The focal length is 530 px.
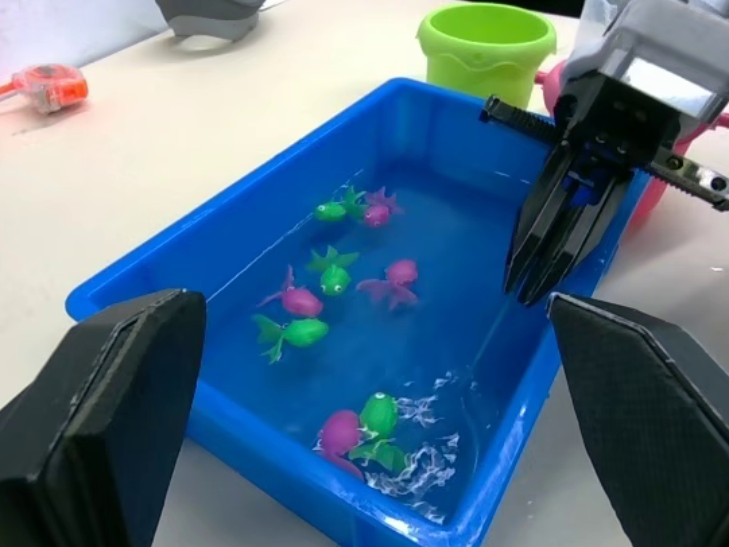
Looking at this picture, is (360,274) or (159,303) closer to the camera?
(159,303)

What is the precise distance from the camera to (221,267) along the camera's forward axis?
290 mm

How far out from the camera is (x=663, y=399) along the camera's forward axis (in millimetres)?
68

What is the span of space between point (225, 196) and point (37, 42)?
1.547ft

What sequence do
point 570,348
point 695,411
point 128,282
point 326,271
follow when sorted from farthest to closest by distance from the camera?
point 326,271
point 128,282
point 570,348
point 695,411

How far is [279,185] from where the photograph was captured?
30.3cm

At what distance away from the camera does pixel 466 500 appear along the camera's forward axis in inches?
6.52

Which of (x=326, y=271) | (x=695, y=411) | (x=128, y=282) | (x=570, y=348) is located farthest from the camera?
(x=326, y=271)

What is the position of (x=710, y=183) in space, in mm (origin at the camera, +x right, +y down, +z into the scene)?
(135, -35, 204)

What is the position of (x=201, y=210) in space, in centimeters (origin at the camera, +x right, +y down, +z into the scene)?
(-8.4, -3.2, 26.7)

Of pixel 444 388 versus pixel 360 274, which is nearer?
pixel 444 388

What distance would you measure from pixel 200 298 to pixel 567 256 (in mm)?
177

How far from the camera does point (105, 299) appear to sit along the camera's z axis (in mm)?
233

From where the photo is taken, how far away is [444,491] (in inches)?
8.81

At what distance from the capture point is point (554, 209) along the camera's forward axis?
0.761ft

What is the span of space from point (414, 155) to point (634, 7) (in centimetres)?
23.5

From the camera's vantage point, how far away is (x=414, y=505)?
22.0 centimetres

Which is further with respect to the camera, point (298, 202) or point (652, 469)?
point (298, 202)

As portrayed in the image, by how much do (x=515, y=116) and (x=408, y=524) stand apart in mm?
186

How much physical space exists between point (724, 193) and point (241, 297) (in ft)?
0.781

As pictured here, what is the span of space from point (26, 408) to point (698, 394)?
3.16 inches

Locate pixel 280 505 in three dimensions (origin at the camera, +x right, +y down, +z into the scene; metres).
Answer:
(-0.037, 0.100, 0.225)

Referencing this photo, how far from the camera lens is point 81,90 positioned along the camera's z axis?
1.716 ft
